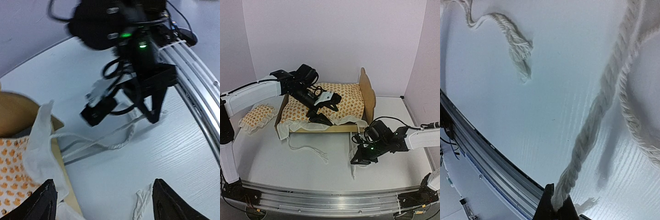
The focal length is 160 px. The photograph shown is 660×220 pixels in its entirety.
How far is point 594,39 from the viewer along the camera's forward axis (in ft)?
0.411

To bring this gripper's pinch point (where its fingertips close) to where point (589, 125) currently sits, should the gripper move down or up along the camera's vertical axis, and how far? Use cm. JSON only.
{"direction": "up", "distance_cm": 3.8}

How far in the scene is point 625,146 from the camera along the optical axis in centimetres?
12.7

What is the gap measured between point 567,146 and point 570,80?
2.82 inches

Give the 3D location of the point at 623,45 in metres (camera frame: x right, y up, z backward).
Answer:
(0.059, 0.053, -0.111)

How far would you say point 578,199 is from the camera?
17.4 centimetres

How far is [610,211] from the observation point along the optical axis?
0.148 m

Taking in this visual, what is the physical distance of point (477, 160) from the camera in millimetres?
324

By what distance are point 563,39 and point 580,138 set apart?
0.099 m

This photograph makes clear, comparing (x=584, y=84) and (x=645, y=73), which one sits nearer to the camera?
(x=645, y=73)

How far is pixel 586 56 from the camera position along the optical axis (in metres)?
0.134

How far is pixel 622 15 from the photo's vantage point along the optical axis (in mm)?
104

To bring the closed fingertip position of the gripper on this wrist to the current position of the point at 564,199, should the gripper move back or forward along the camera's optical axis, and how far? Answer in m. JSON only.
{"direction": "back", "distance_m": 0.021}

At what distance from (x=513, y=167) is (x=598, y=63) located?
0.214m

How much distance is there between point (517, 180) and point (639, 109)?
0.710ft

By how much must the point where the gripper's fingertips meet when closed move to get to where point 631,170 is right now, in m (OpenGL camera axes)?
(0.072, -0.004, -0.033)

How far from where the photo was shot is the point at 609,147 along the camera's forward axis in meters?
0.137

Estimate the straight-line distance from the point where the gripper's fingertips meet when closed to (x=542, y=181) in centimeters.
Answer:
12.7

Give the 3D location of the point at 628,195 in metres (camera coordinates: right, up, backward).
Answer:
(0.080, -0.088, -0.131)

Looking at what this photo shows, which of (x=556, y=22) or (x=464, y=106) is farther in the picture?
(x=464, y=106)

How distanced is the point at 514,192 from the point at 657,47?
28.7 cm

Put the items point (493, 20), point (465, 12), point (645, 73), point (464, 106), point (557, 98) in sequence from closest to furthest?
point (645, 73), point (557, 98), point (493, 20), point (465, 12), point (464, 106)

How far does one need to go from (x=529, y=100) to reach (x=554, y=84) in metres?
0.043

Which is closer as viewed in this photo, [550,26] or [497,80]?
[550,26]

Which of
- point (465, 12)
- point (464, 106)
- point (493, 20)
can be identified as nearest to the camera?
point (493, 20)

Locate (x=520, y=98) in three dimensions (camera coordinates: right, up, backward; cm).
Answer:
(-3.9, 1.4, -20.1)

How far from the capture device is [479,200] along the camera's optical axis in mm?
434
